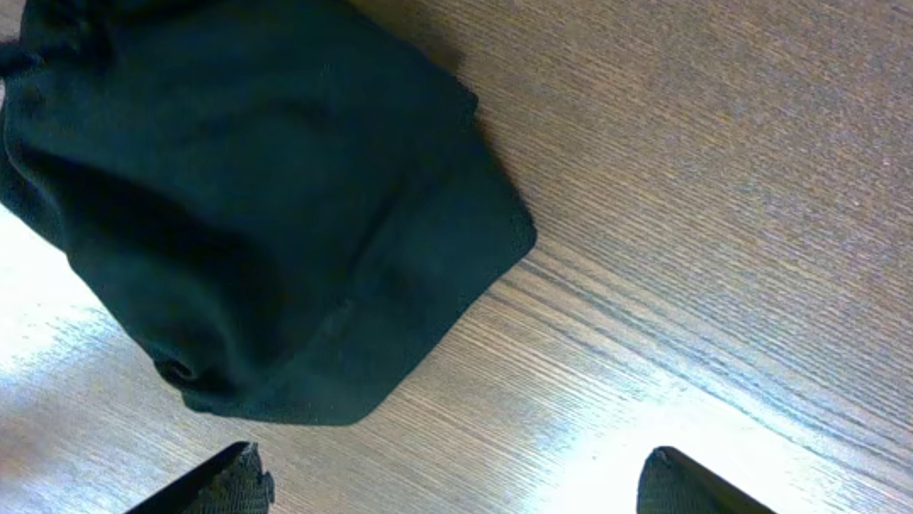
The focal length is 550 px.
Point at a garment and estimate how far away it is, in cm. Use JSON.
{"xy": [246, 163], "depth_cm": 23.5}
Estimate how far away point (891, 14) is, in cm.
20.7
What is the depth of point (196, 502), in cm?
7.1
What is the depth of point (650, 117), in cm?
23.0
